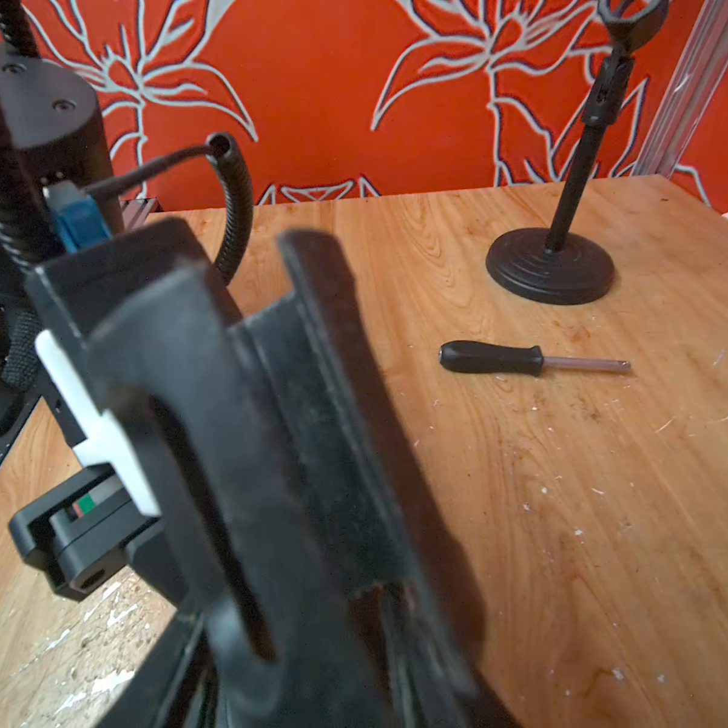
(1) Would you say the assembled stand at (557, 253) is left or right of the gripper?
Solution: right
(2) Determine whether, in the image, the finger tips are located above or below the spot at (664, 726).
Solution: above
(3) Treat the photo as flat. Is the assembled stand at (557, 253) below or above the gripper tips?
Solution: above
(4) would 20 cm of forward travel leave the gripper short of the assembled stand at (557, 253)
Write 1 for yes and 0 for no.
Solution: 1
